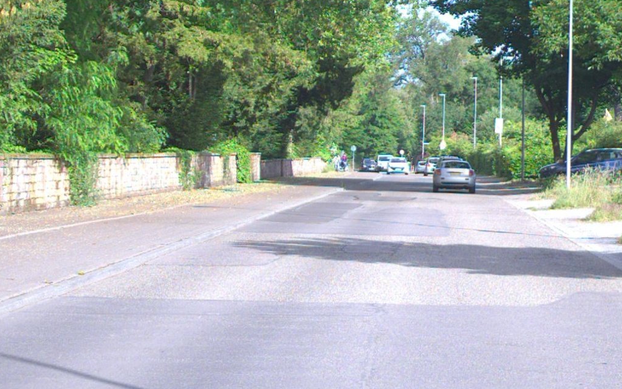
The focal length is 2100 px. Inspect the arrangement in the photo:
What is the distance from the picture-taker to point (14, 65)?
32.3 metres

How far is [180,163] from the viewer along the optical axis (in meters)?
65.6

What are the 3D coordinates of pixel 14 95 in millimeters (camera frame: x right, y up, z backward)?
(-5092, 1699, -36343)

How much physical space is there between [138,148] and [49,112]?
1109 centimetres

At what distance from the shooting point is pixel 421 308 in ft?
62.2

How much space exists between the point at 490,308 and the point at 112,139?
3339cm

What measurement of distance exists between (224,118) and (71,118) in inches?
1078

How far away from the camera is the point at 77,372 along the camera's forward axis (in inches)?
526

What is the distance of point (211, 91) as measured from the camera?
78.3m

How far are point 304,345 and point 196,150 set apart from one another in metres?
54.6

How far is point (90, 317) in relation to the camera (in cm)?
1767

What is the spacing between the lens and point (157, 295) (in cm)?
1999

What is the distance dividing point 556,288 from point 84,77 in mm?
24844

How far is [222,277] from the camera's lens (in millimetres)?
22838

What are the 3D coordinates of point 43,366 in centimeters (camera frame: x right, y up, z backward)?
(-174, -111, -1367)

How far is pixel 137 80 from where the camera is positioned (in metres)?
57.5

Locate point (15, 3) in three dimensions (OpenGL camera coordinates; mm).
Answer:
(-4130, 2657, -29558)
